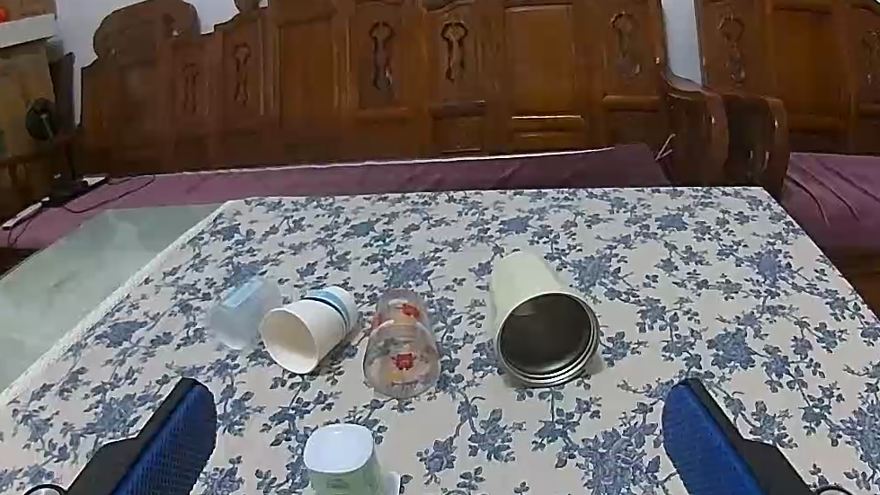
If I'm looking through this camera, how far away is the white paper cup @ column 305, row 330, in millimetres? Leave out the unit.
504
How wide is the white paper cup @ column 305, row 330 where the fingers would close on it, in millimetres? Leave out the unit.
59
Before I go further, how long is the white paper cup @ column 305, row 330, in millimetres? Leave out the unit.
101
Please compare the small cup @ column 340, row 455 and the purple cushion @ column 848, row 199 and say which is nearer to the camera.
small cup
